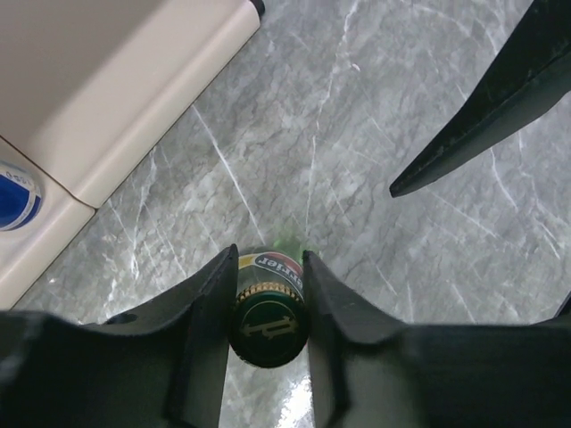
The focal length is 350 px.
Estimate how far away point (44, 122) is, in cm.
29.4
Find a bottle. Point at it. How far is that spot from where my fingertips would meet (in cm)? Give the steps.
Where the fingertips would meet: pixel (270, 257), depth ≈ 14.9 cm
Bottle: pixel (20, 195), depth ≈ 25.7 cm
Ahead = object depth − fingertip depth = 25.7 − 14.9 = 10.8 cm
Right of the fingertips ≈ -19.0 cm
Down from the fingertips ≈ -3.3 cm
Total distance = √(ahead² + right² + down²) = √(10.8² + (-19.0)² + (-3.3)²) = 22.1 cm
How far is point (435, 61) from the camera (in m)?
0.34
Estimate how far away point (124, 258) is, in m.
0.30
